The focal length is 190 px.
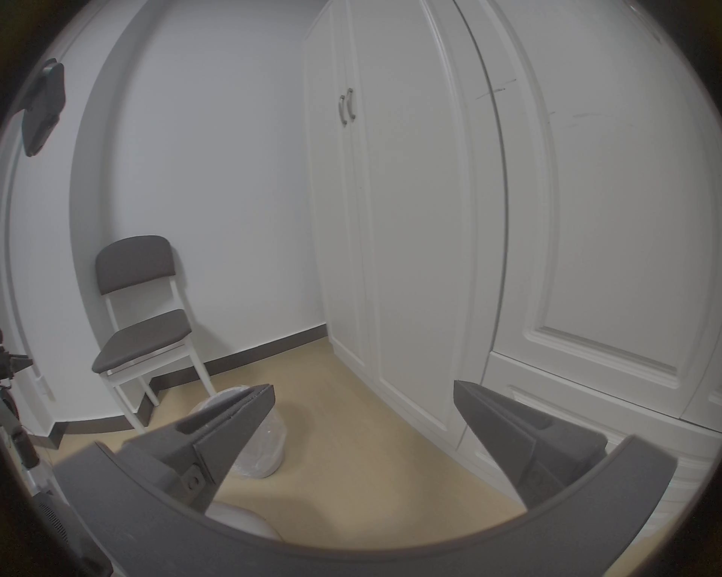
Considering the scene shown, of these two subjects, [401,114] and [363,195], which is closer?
[401,114]

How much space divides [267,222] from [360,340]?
759 mm

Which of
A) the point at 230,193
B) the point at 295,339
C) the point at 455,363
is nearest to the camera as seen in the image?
the point at 455,363

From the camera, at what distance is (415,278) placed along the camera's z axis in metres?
0.43

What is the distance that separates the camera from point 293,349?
1.15 meters

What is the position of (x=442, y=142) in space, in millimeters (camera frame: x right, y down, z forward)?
(146, -263, 281)

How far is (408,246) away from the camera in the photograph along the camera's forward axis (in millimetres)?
426

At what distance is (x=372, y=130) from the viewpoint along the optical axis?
0.41 meters

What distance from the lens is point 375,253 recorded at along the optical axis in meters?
0.53

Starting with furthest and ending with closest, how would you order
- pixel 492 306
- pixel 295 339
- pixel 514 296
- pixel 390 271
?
pixel 295 339
pixel 390 271
pixel 492 306
pixel 514 296

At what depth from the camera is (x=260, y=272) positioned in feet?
3.17

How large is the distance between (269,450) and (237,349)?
0.70 m

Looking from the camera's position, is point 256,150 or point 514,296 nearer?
point 514,296

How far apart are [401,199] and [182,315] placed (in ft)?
2.93

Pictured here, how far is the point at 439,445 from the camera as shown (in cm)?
50.0

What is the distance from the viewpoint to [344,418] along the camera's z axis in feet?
2.21

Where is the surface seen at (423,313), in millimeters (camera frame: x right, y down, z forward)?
(145, 57, 436)

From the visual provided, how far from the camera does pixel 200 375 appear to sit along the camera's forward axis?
1.754 ft

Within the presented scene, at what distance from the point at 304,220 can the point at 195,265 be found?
0.62 m

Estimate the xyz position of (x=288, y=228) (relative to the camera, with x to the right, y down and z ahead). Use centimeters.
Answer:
(-39.7, -33.4, 100.6)

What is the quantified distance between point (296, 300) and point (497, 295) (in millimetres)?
1035

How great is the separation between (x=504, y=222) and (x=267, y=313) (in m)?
1.11

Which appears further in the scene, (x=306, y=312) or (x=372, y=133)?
(x=306, y=312)
